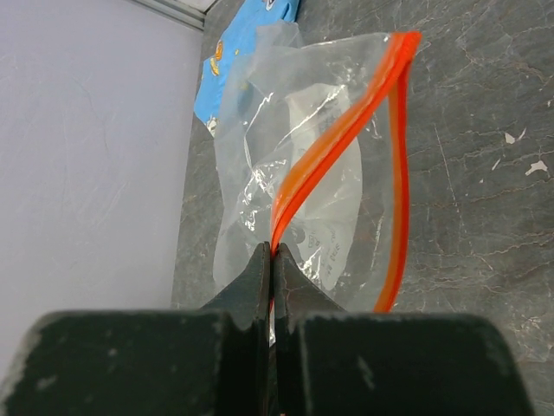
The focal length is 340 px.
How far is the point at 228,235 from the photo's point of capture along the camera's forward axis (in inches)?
20.09

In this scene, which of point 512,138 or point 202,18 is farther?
point 202,18

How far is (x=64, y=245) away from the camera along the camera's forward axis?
637mm

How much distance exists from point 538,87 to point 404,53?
0.392ft

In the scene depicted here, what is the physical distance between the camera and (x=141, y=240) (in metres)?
0.716

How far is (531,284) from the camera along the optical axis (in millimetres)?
194

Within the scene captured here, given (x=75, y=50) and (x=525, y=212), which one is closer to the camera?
(x=525, y=212)

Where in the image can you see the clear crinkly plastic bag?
(294,173)

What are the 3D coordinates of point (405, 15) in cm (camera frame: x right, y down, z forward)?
(11.0, -16.6, 28.6)

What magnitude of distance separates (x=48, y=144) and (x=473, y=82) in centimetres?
67.8

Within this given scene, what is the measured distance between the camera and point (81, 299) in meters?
0.656

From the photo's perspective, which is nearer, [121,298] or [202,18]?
[121,298]

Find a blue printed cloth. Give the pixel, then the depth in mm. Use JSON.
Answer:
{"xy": [227, 65], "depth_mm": 559}

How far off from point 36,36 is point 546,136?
0.761 m

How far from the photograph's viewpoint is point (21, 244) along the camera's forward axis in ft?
1.967

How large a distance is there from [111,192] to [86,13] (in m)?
0.345

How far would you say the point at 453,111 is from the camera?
0.800 feet

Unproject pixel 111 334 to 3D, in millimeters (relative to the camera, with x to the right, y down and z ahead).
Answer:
(-16, 12, 33)

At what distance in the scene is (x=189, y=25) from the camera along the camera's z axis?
75.2 centimetres
